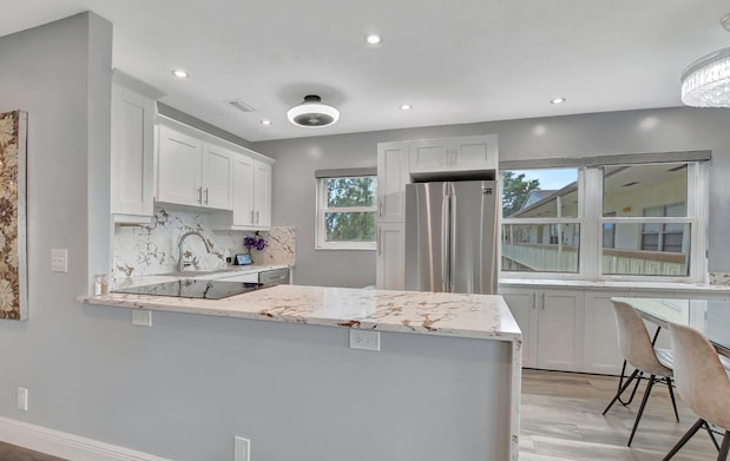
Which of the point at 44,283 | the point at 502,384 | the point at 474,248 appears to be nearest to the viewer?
the point at 502,384

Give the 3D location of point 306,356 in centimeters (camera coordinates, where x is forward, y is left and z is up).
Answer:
(151, 25, -54)

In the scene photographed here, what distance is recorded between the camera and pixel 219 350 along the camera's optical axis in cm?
164

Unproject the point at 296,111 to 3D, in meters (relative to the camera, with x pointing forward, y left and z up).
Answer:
(2.64, 0.52, 0.90)

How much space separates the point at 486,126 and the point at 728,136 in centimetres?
209

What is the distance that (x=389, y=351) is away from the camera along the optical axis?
4.58 ft

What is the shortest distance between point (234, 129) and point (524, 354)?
388cm

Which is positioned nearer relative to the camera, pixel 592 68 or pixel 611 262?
pixel 592 68

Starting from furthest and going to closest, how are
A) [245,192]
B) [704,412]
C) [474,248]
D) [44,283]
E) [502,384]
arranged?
1. [245,192]
2. [474,248]
3. [44,283]
4. [704,412]
5. [502,384]

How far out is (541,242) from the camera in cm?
372

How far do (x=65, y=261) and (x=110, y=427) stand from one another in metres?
0.92

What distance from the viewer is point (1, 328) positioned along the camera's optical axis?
2.11 m

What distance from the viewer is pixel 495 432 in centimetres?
128

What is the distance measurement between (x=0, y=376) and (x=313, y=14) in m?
2.81

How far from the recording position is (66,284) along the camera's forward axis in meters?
1.94

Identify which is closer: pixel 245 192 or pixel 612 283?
pixel 612 283

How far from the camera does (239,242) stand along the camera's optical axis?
4484 mm

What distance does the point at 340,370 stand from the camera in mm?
1455

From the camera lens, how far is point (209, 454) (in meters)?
1.65

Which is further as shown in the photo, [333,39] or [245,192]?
[245,192]

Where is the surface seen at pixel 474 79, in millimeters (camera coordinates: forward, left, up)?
(2686, -850, 1169)

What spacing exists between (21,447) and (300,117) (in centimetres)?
265

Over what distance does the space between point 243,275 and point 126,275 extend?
101cm
